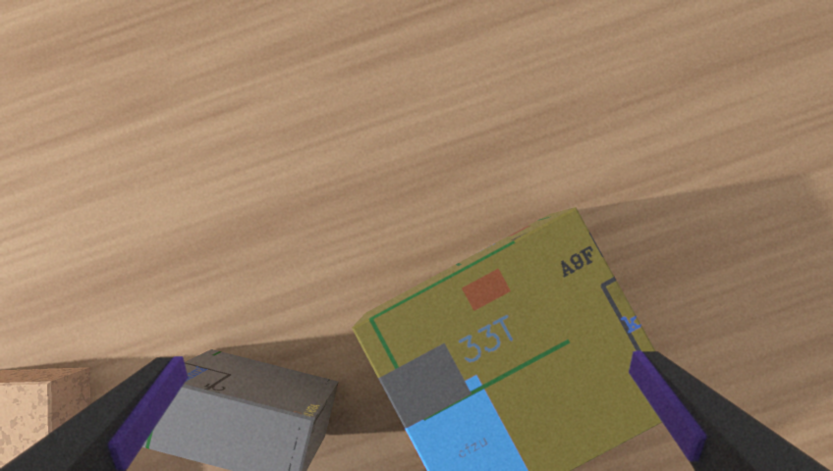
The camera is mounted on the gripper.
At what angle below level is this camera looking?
88 deg
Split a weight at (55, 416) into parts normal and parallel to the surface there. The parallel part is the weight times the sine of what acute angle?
87 deg
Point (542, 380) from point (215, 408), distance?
4.1in
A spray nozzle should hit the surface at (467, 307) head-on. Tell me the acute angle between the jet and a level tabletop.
90 deg
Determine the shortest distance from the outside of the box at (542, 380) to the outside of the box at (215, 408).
0.9in
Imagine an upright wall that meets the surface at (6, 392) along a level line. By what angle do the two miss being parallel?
90 deg
